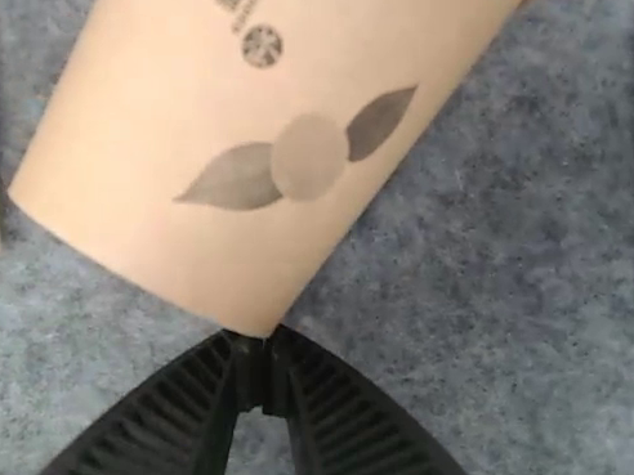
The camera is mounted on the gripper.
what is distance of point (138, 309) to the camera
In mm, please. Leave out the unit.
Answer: 135
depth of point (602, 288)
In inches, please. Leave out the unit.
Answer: 5.8
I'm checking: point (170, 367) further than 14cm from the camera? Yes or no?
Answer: no
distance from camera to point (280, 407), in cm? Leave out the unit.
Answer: 11.6
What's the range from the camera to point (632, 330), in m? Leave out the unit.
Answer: 0.148
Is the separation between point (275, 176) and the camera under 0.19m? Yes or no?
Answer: yes
